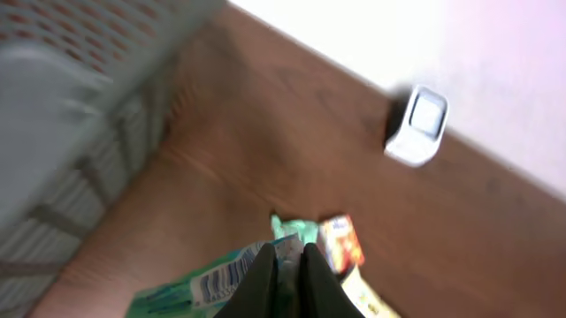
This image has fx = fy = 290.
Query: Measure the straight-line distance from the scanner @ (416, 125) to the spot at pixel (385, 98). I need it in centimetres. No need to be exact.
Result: 12 centimetres.
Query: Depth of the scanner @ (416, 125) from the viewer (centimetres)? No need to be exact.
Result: 53 centimetres.
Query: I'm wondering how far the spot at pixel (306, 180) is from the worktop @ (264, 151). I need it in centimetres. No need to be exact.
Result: 8 centimetres.
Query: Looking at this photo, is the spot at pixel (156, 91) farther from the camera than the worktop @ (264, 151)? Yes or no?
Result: No.
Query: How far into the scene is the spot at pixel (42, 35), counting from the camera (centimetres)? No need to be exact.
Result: 35 centimetres.
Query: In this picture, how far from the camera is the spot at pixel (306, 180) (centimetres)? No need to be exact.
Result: 48 centimetres.
